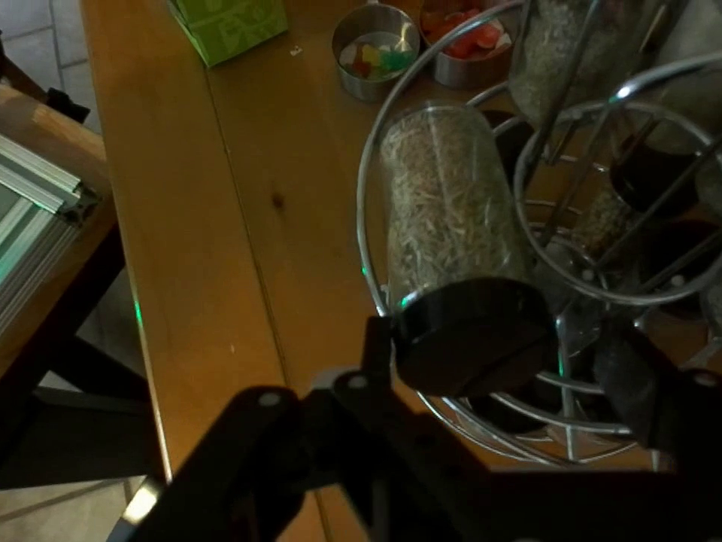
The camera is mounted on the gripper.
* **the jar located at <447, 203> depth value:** 157 mm.
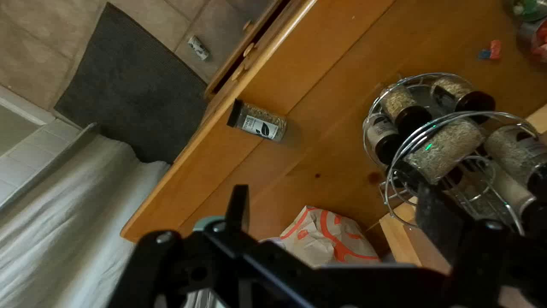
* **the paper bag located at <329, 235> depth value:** 565 mm.
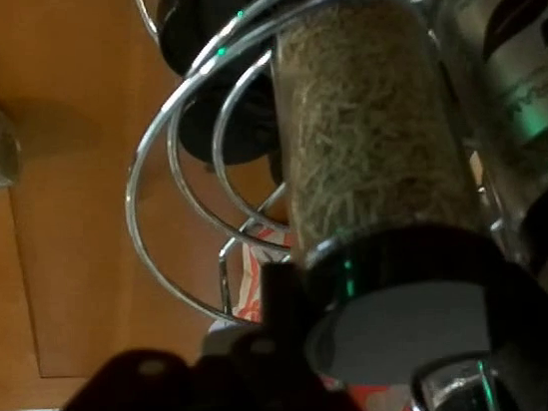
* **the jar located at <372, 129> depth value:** 164 mm.
